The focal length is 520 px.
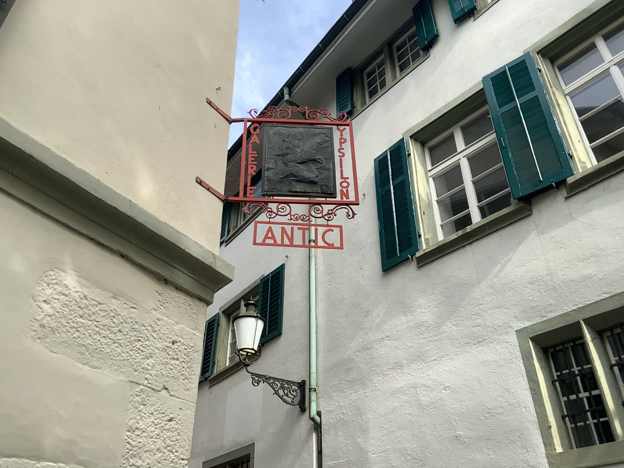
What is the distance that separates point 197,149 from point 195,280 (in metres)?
0.73

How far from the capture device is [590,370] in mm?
4379

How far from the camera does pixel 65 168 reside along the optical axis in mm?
1805

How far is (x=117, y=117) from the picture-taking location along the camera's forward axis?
221 centimetres

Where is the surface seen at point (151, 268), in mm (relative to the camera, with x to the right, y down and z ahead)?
(-626, 136, 2088)

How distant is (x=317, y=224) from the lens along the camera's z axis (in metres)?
2.63

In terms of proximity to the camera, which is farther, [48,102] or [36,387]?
[48,102]

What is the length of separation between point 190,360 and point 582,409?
3704 millimetres

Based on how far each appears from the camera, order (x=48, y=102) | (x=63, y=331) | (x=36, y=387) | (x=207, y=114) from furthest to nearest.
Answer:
1. (x=207, y=114)
2. (x=48, y=102)
3. (x=63, y=331)
4. (x=36, y=387)

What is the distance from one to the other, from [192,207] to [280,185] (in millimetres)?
500

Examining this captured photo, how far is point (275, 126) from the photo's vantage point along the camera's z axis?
2.94m

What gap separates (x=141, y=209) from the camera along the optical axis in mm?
2053

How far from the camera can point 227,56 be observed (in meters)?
3.15

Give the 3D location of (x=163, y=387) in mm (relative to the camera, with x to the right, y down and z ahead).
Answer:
(-543, 579, 1966)

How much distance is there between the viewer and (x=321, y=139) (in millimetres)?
2893

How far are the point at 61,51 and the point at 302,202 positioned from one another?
1.26 metres

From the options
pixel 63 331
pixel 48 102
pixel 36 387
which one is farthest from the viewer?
pixel 48 102

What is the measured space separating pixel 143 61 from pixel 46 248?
1165mm

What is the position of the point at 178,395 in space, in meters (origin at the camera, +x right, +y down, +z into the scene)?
(-0.50, 0.62, 2.02)

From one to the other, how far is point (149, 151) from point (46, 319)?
923 millimetres

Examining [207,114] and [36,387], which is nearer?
[36,387]

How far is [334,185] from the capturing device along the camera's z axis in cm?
275
